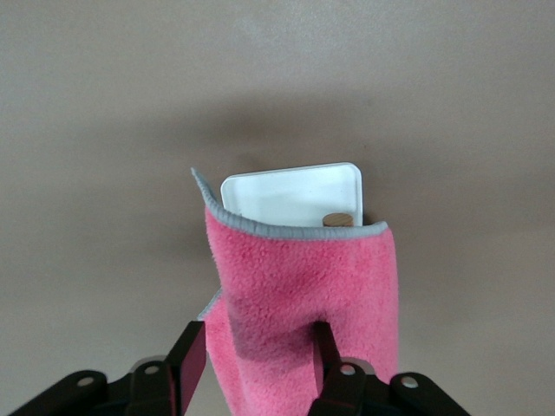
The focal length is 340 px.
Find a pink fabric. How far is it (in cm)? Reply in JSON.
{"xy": [282, 285], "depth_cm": 14.2}
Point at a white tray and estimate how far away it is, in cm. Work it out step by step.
Pixel: (296, 197)
Edges: (222, 197), (361, 194)
Size in pixels = √((361 - 222)² + (197 - 194)²) = 139 px
Physical size ≈ 10.5 cm
Distance = focal length · physical size / size in pixels = 340 · 10.5 / 139 = 25.7 cm
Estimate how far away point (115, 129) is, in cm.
24.2
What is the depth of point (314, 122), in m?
0.239
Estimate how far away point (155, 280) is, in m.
0.292
